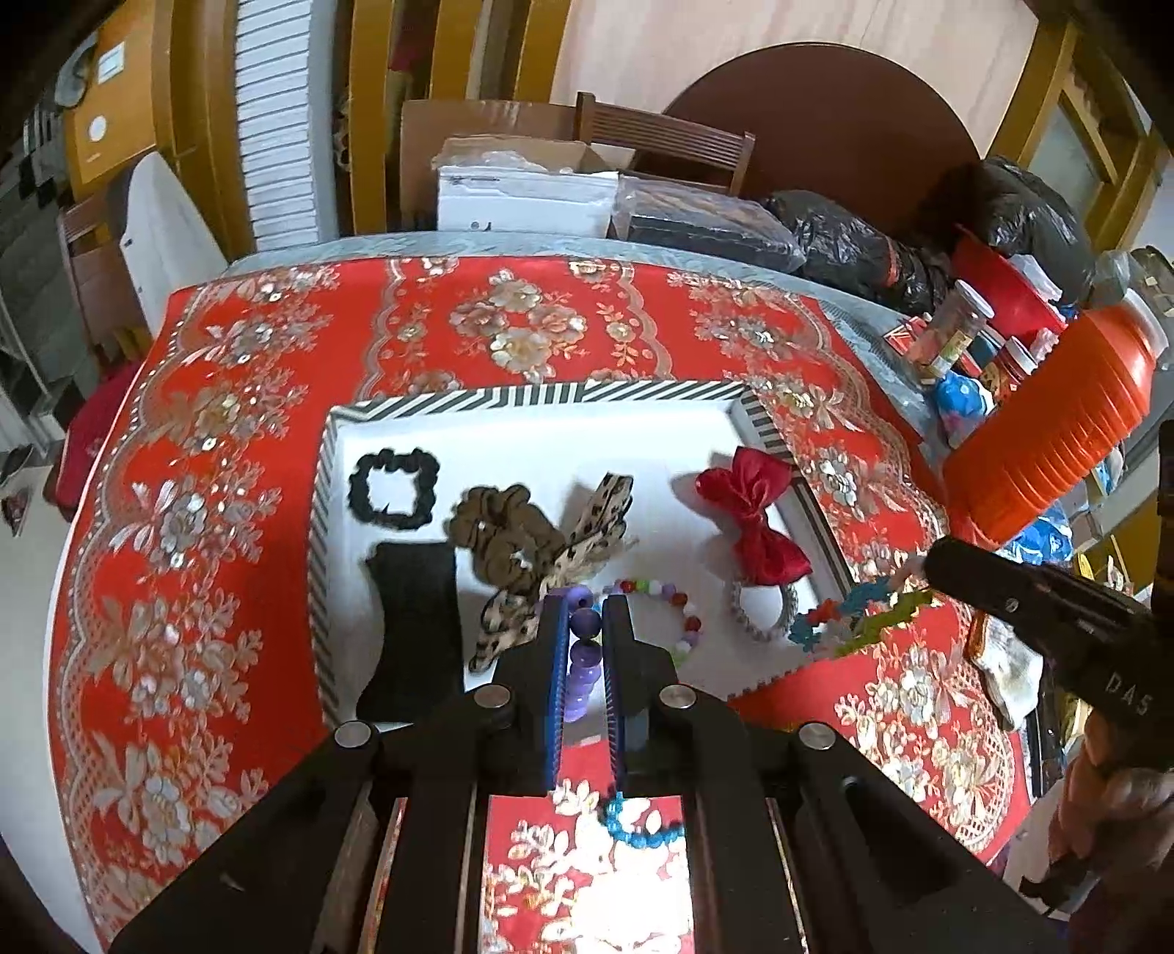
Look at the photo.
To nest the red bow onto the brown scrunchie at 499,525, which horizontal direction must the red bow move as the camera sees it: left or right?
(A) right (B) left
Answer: B
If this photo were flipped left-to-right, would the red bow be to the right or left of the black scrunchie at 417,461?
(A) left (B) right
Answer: A
